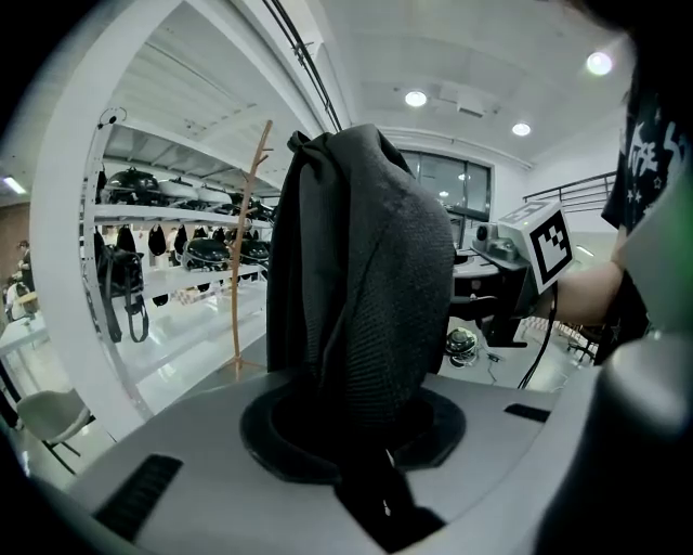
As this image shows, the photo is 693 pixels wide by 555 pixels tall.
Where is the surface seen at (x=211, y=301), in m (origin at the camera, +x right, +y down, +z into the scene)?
(-1.408, 0.254, 1.404)

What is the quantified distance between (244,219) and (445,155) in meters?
6.40

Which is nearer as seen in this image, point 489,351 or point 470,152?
point 489,351

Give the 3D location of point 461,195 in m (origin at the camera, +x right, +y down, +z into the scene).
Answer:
(3.914, -2.800, 4.565)

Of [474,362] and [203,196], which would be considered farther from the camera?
[474,362]

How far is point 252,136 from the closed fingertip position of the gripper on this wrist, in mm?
3158

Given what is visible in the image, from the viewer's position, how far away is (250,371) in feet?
3.49

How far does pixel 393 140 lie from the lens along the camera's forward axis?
4193mm

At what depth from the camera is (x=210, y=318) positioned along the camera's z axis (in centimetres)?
113.1

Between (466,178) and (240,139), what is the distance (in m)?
6.44

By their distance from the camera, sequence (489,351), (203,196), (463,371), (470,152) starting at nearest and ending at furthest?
1. (203,196)
2. (463,371)
3. (489,351)
4. (470,152)

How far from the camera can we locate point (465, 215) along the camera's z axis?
4.69 metres

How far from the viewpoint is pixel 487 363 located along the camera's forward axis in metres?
1.38

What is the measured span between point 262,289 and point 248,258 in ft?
1.91

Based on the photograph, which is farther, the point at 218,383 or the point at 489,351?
the point at 489,351

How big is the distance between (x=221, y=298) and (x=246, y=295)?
0.916ft

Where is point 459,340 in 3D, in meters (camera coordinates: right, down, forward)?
(1.245, 0.703, 1.534)

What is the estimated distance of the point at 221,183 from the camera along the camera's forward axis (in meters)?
1.36

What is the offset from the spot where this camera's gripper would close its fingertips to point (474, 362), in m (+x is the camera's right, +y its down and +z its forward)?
(1.411, 0.895, 1.312)

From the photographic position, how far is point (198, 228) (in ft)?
4.17

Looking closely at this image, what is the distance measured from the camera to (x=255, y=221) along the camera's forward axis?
51.70 inches

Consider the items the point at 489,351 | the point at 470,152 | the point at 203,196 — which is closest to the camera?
the point at 203,196

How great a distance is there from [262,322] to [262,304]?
1.924 ft

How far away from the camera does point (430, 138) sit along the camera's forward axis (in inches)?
150.40

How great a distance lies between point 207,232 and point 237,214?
60.0 centimetres

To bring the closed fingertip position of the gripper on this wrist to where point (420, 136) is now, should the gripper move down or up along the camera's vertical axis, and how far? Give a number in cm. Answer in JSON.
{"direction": "up", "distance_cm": 439.8}

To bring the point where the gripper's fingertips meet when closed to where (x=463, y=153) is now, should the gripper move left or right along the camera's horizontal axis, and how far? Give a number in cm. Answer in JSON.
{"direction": "right", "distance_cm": 374.1}
